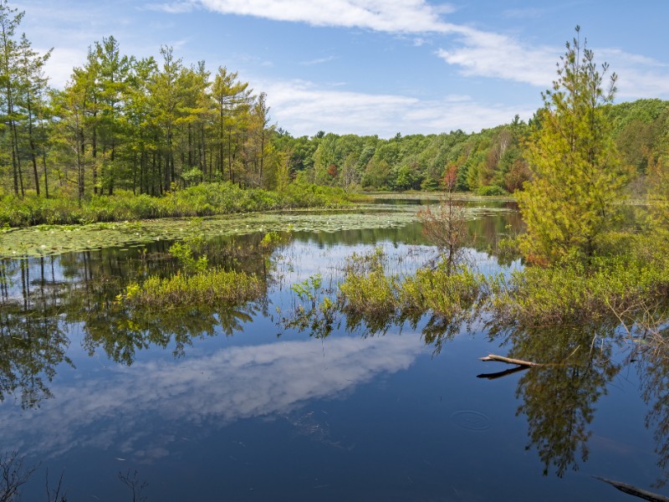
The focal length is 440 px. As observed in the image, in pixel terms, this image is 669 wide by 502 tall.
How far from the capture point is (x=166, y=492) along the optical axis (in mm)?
4320

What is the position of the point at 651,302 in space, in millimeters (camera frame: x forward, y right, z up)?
(9609, 6894, -1117)

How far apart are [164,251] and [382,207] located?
107ft

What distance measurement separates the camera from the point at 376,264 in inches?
567

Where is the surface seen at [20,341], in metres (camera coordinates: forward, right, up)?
(8.09, -5.74, -1.66)

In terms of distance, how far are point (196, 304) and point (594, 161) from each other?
10213mm

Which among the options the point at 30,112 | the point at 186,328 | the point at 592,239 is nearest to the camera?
the point at 186,328

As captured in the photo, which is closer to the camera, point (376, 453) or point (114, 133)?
point (376, 453)

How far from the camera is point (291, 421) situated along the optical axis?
564cm

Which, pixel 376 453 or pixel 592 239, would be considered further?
pixel 592 239

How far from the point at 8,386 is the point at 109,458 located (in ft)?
9.30

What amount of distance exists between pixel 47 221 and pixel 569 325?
25.1m

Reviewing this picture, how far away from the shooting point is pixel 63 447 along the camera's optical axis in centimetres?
509

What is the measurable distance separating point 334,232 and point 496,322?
1623 centimetres

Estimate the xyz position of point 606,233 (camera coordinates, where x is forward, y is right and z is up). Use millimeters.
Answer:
(10703, 6586, 415)

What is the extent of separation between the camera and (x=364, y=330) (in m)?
9.12

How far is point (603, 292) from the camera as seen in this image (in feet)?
28.7

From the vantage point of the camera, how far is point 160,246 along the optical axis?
61.2 ft

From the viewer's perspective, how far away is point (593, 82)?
34.8ft

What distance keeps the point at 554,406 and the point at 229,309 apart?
22.9 feet

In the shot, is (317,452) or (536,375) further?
(536,375)

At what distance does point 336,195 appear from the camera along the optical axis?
53.4m

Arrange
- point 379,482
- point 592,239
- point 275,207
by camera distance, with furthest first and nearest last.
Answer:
1. point 275,207
2. point 592,239
3. point 379,482
